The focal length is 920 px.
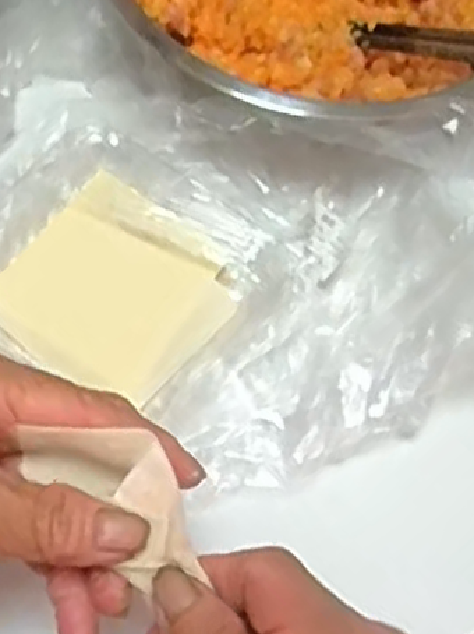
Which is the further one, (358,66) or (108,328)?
(358,66)

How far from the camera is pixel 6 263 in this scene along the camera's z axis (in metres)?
0.425

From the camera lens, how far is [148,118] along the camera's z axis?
1.448 ft

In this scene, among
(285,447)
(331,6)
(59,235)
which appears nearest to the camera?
(285,447)

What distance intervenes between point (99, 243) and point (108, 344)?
0.051 metres

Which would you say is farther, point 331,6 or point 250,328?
point 331,6

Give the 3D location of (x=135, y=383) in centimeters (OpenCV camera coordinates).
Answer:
(-4.5, 3.0, 40.5)

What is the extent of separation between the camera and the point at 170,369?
0.411 m

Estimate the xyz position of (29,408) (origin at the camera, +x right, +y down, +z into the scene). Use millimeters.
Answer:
(-60, 26, 261)

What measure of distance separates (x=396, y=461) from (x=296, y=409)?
0.179 feet

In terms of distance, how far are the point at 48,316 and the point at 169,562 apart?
176mm

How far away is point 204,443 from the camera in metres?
0.390

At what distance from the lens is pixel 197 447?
39.0 centimetres

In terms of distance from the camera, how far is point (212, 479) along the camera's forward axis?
1.275ft

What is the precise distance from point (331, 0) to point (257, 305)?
7.30 inches

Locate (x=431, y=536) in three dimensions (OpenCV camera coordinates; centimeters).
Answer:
(8.4, 9.5, 40.2)

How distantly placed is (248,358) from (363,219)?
0.101 m

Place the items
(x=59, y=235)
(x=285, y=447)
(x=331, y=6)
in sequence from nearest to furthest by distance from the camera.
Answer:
1. (x=285, y=447)
2. (x=59, y=235)
3. (x=331, y=6)

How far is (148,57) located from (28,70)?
0.063 metres

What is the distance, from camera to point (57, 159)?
0.443 meters

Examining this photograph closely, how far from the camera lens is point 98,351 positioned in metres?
0.410

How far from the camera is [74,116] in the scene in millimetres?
443
